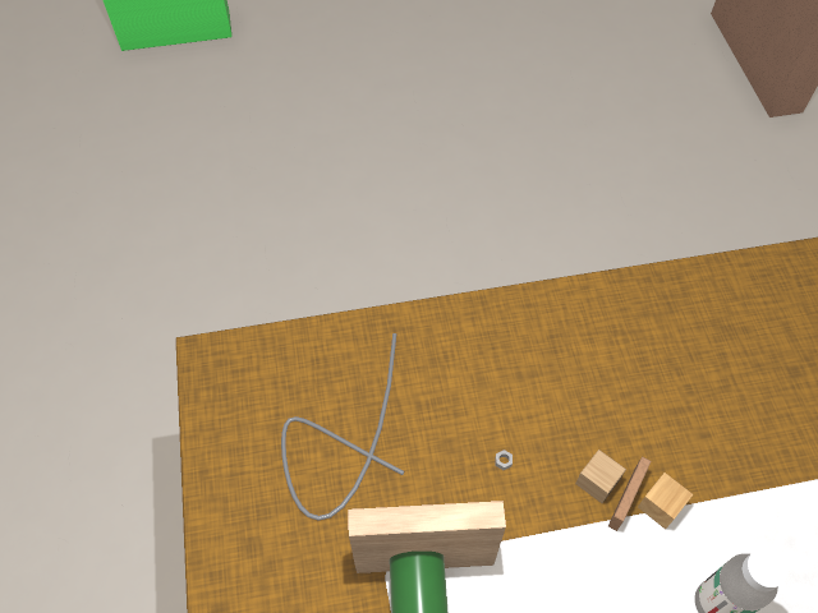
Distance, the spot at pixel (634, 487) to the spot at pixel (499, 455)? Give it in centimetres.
13cm
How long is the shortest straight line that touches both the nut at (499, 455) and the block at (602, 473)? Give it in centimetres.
6cm
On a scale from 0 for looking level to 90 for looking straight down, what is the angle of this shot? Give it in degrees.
58°
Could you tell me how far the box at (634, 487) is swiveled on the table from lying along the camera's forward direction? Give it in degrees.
31°
